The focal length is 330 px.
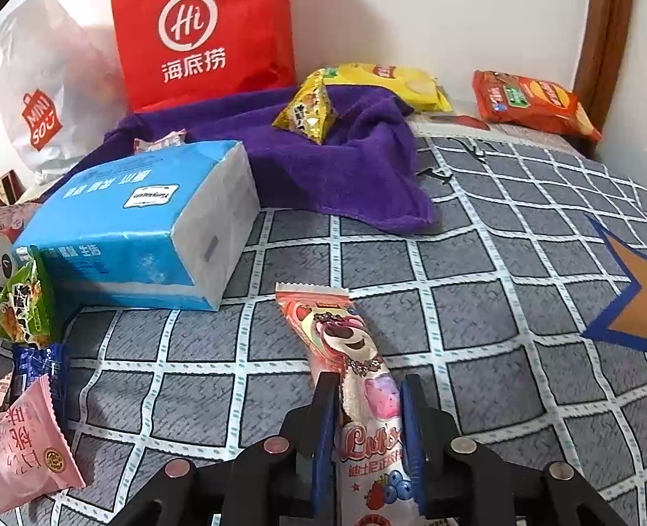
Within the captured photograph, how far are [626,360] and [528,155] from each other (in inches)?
8.89

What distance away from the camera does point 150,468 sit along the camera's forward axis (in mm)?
97

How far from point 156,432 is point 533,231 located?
236mm

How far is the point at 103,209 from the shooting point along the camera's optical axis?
0.14 metres

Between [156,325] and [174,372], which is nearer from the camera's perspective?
[174,372]

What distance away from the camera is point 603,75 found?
308mm

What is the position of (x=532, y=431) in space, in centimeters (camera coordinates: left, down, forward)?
(-7.7, 6.2, 9.2)

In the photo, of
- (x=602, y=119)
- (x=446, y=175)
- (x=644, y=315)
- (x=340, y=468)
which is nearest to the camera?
(x=340, y=468)

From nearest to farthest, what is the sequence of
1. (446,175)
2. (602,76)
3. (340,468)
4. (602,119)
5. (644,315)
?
(340,468), (644,315), (446,175), (602,76), (602,119)

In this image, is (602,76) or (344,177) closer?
(344,177)

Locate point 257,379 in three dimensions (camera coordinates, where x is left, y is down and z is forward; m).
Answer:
(0.028, 0.047, 0.128)

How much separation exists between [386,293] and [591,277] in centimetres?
12.9

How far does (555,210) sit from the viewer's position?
0.20 metres

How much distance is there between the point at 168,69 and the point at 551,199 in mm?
460

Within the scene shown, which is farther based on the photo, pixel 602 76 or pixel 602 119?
pixel 602 119

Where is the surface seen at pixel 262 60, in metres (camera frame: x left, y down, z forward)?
(0.080, -0.245, 0.335)

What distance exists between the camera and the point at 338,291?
149mm

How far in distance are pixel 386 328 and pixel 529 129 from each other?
15.68 inches

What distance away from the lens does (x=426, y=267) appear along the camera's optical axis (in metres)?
0.16

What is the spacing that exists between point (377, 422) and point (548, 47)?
22.89 inches

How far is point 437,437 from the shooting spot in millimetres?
71

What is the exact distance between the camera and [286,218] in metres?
0.21

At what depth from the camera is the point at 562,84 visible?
1.245 ft
